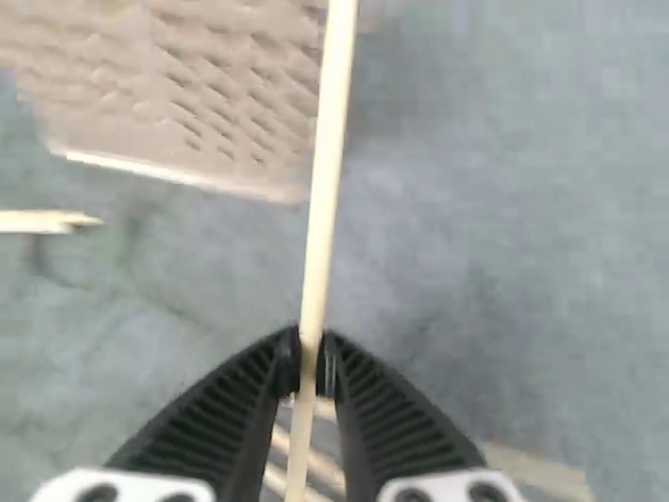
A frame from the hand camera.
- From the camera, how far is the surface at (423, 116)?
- About 28.5cm.
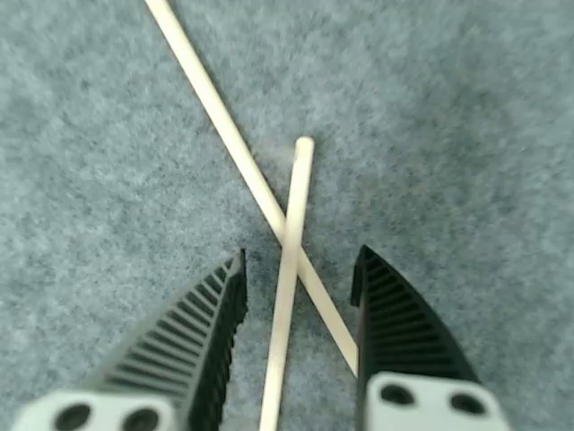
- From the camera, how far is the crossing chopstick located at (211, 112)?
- About 13.0cm.
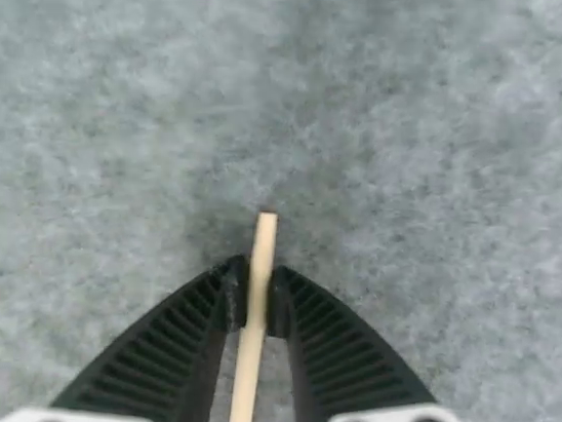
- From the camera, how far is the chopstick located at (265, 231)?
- About 11.5cm.
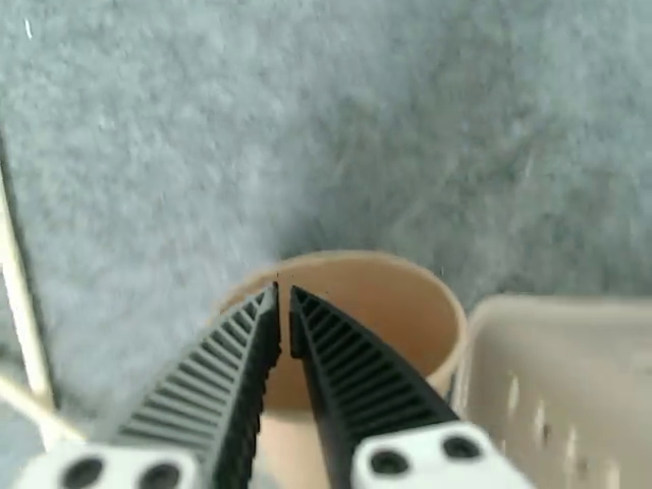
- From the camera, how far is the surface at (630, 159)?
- About 17.5cm.
